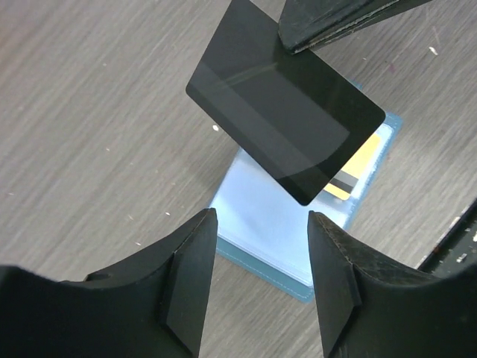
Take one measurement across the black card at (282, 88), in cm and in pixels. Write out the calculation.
Physical span ≈ 5.1 cm
Edges: (236, 140), (314, 54)
Apparent span = √((314 - 236)² + (140 - 54)²) = 116 px
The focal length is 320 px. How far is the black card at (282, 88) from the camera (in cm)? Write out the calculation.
Depth = focal length × physical span / apparent span = 320 × 5.1 / 116 = 14.1 cm
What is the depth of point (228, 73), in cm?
14.7
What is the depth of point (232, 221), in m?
0.246
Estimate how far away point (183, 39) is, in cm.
28.1
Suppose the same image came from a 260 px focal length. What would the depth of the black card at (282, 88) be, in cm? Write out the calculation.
Depth = focal length × physical span / apparent span = 260 × 5.1 / 116 = 11.4 cm
